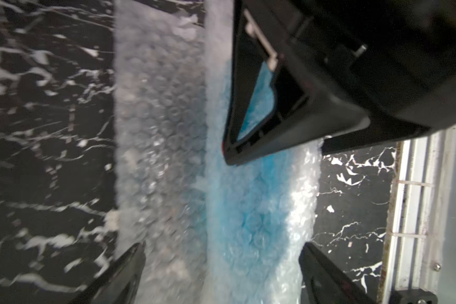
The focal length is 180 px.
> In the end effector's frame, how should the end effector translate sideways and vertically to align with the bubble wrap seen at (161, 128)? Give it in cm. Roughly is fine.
To center the bubble wrap seen at (161, 128) on the tool axis, the gripper moves 5 cm to the left and 4 cm up.
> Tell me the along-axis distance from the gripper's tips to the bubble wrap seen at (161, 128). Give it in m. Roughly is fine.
The bubble wrap seen at (161, 128) lies ahead of the gripper tips, along the gripper axis, by 0.07 m.
